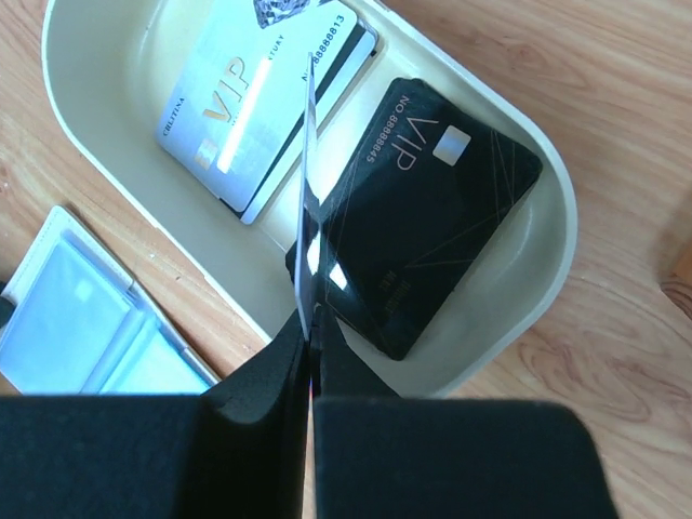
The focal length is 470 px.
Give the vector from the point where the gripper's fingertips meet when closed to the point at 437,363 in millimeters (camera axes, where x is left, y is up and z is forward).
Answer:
(-41, -17, 13)

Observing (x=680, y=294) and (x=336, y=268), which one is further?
(x=336, y=268)

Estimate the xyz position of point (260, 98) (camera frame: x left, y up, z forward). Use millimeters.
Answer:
(32, 61, 174)

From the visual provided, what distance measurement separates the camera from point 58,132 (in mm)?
228

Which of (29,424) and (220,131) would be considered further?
(220,131)

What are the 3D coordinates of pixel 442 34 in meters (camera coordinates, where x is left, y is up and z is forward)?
(-0.033, 0.077, 0.157)

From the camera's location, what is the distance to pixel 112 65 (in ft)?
0.615

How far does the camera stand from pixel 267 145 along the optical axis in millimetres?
177

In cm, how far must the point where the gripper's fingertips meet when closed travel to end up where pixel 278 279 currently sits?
4.0

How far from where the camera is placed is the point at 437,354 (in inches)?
6.50

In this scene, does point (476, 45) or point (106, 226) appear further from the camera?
point (106, 226)

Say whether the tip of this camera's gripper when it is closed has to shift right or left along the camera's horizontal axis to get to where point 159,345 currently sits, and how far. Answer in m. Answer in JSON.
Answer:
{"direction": "left", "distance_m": 0.081}

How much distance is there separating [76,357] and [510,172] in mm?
226

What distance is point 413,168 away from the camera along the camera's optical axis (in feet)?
0.509

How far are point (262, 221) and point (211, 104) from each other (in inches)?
1.97

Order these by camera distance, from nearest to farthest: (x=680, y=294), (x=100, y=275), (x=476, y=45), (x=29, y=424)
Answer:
(x=29, y=424), (x=680, y=294), (x=476, y=45), (x=100, y=275)

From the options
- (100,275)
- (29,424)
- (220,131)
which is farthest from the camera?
(100,275)

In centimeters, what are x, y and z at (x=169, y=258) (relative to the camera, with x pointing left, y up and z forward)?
(8.4, 0.0, 21.8)

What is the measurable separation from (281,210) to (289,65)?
2.17 inches

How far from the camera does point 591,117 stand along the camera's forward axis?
147 millimetres

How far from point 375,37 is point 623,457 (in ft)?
0.554

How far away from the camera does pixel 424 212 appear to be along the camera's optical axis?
156 mm

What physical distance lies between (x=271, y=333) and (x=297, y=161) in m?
0.068

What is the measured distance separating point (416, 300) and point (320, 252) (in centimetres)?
3.8

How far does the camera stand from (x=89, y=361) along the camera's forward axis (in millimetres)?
235

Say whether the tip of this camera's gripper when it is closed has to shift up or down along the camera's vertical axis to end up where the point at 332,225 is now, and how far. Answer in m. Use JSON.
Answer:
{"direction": "up", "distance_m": 0.031}

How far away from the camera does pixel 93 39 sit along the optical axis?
0.576ft
